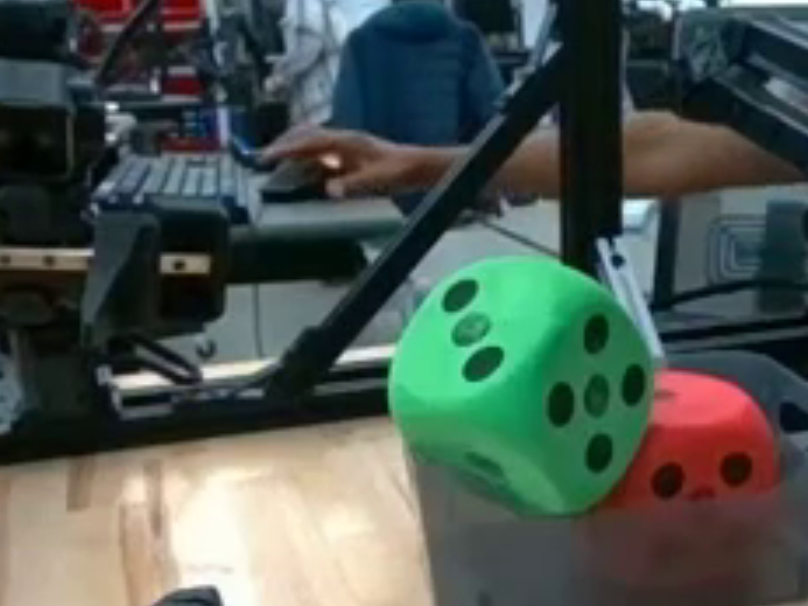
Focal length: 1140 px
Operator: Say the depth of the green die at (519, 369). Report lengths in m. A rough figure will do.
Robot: 0.42 m
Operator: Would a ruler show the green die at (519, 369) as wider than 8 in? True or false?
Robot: false
